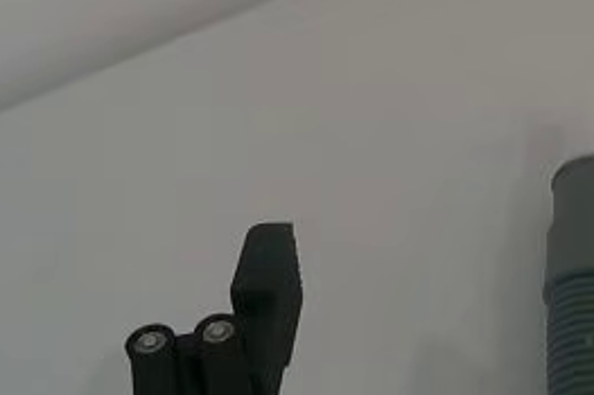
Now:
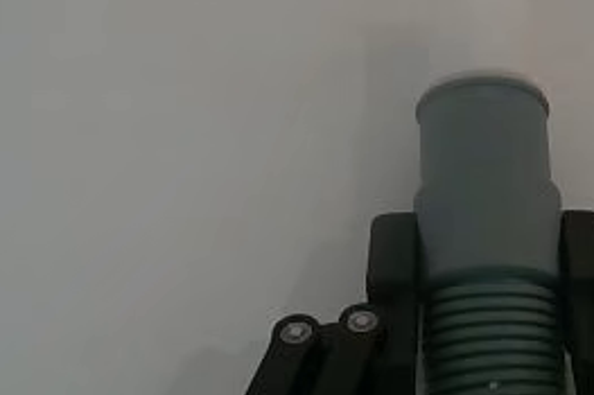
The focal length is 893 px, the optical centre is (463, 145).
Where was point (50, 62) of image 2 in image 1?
[347, 130]
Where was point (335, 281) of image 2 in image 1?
[521, 287]
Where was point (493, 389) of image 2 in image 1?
out of view
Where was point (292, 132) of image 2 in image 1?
[500, 190]
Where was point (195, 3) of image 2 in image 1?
[441, 102]
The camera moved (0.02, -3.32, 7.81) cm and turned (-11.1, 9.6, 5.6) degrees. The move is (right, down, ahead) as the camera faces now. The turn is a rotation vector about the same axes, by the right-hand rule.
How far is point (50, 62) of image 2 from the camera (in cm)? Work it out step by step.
Same point in image 1: (347, 130)
Lens distortion: small
Corrected for the turn = (347, 130) rotated by (11.1, -9.6, -5.6) degrees = (176, -30)
Disparity in x = 176 - 50 = 126 px
Pixels from centre = 176 - 463 = -287 px
Depth = (focal length * move right - pixels from centre * move ahead) / disparity = (893 * 0.02 - (-287) * 7.81) / 126 = (17.86 - (-2241.47)) / 126 = 2259.33 / 126 = 17.9 cm
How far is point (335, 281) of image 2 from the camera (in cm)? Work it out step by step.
Same point in image 1: (521, 287)
Lens distortion: small
Corrected for the turn = (521, 287) rotated by (11.1, -9.6, -5.6) degrees = (376, 114)
Disparity in y = 114 - 281 = -167 px
Pixels from centre = 114 - 145 = -31 px
Depth = (focal length * move down - pixels from centre * move ahead) / disparity = (893 * (-3.32) - (-31) * 7.81) / (-167) = (-2964.76 - (-242.11)) / (-167) = -2722.65 / (-167) = 16.3 cm
